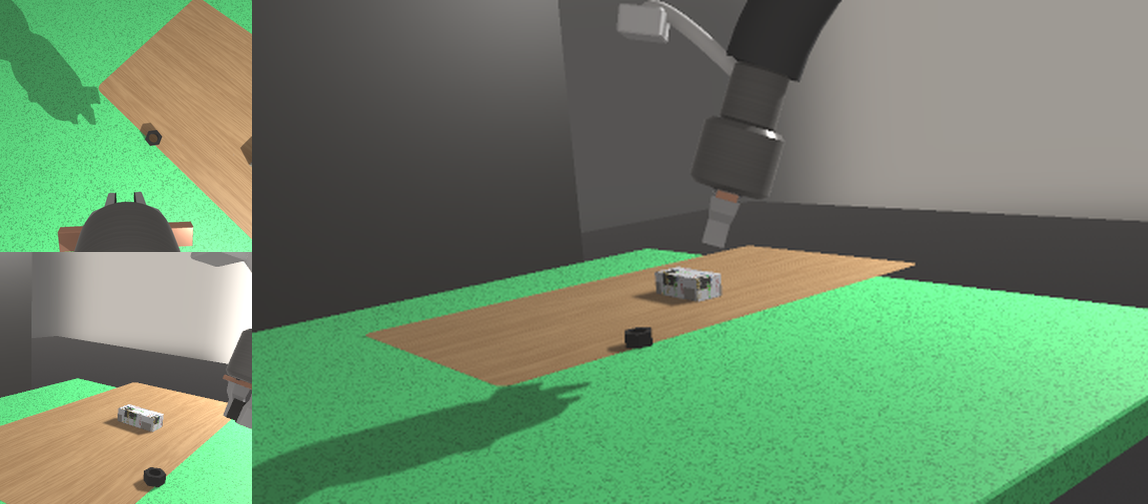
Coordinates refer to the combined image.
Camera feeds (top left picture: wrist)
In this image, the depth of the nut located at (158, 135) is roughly 27 cm.
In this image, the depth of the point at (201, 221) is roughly 25 cm.
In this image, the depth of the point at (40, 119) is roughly 29 cm.
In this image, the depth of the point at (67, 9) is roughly 34 cm.
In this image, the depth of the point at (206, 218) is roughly 25 cm.
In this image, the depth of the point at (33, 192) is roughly 27 cm.
